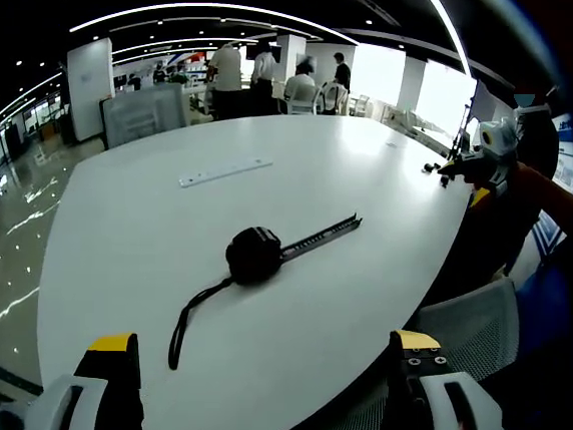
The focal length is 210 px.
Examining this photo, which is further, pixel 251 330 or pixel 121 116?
pixel 121 116

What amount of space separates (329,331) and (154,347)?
0.258m

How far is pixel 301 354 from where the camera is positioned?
248 millimetres

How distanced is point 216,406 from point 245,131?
0.949 m

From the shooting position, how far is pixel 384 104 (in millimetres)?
4309

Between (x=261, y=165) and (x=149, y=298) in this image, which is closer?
(x=149, y=298)

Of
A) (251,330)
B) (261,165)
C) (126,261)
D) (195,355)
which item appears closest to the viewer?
(195,355)

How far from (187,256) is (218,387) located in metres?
0.231

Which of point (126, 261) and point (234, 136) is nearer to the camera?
point (126, 261)

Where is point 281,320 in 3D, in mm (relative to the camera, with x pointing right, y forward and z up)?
(-5, 286, -153)

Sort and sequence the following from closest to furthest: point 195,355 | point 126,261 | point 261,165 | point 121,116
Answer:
point 195,355 → point 126,261 → point 261,165 → point 121,116

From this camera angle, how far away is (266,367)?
228 mm

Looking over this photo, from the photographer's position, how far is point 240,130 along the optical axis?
35.59 inches

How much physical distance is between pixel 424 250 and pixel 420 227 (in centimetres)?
9.5

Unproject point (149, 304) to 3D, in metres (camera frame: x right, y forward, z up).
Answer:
(-0.213, 0.263, -0.137)

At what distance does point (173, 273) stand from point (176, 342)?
0.408 ft

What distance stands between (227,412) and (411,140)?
1801mm

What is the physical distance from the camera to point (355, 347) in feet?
0.855

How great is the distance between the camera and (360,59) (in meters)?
4.168

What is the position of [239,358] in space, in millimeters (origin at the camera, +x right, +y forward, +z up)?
(-59, 232, -189)

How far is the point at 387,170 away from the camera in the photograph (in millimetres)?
778

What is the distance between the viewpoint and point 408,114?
2.947 metres

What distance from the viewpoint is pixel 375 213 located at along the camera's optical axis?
52.7 centimetres
